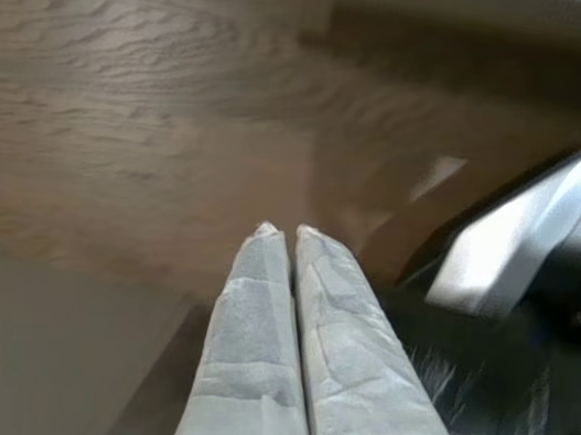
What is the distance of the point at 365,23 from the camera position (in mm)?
961

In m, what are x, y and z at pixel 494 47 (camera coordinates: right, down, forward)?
(0.253, -0.210, 0.957)

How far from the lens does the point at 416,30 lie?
3.148ft

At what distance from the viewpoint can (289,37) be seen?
96.8 cm

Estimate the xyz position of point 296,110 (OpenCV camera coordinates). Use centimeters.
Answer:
(0.5, -14.0, 98.0)

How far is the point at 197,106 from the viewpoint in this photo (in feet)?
3.234

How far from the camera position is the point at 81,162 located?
1.008 m

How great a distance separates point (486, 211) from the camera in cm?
78.6

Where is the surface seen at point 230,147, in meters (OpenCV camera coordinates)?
(-0.083, -0.094, 0.993)

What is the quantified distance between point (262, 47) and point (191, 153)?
0.168m

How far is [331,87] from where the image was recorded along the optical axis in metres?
0.974

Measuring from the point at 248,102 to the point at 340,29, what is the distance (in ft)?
0.490

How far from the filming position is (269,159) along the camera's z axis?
993 mm

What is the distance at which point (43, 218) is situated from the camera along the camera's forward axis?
1.027 m
